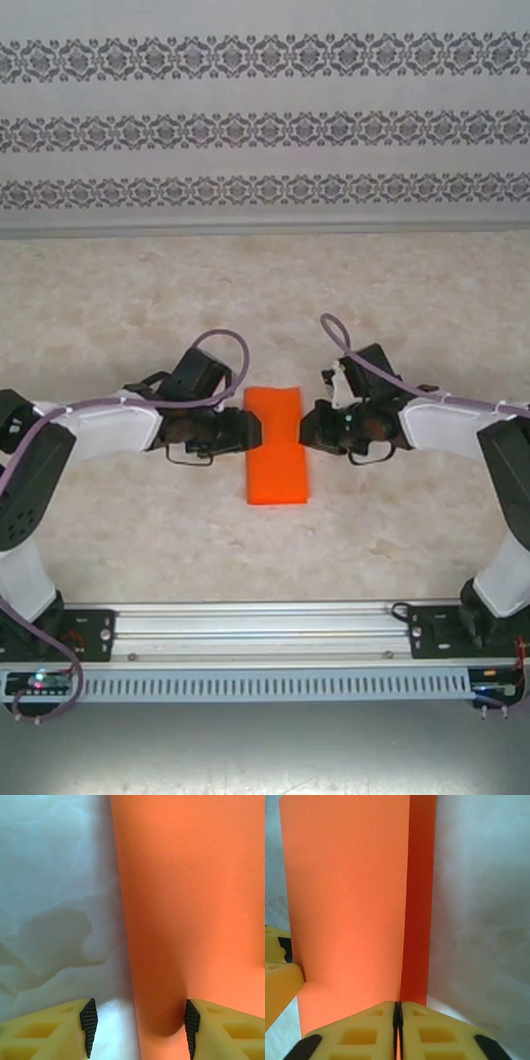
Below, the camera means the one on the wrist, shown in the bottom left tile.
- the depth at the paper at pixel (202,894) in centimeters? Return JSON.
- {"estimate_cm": 10.4}
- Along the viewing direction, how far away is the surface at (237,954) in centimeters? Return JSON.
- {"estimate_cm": 12.3}
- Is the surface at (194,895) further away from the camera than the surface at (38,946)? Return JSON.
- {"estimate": true}
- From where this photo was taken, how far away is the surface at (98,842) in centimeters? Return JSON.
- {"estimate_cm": 8.3}
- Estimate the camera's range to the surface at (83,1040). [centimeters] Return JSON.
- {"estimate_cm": 8.2}
